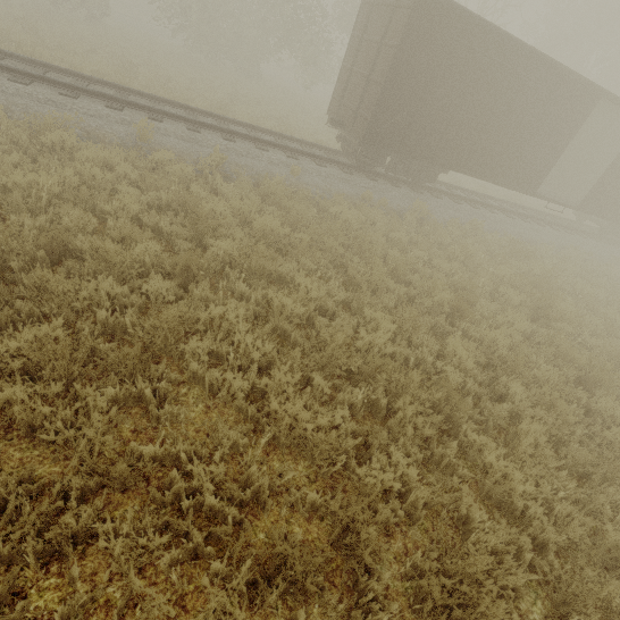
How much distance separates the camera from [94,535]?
272 cm

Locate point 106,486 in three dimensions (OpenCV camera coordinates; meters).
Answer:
(-1.82, 1.58, 3.16)

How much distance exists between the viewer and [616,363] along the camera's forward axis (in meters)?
8.04

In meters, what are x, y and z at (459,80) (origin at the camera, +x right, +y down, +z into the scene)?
(4.35, -6.66, 10.94)

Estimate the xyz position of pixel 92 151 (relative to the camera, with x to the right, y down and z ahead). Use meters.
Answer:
(-4.28, -3.09, 7.32)

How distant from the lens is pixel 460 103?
37.4 ft

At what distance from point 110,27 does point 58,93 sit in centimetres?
2146

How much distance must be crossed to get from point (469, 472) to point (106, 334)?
4715 millimetres

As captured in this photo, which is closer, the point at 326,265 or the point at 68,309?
the point at 68,309

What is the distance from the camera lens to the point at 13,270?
4913mm

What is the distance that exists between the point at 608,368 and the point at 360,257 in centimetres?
541

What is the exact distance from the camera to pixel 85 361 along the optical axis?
3.96 m

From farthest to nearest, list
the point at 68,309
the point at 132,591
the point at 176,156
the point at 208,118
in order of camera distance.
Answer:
the point at 208,118 → the point at 176,156 → the point at 68,309 → the point at 132,591

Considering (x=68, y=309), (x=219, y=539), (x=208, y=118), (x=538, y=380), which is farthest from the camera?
(x=208, y=118)

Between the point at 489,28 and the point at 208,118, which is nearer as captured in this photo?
the point at 489,28

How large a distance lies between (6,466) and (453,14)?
12.9 meters

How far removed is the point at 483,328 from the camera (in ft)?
23.2

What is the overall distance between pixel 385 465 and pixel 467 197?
1378cm

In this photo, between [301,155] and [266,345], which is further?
[301,155]

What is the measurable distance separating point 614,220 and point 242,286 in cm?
1904

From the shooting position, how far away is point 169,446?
335cm

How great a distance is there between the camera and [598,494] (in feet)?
14.8

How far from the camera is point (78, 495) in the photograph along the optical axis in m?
2.88
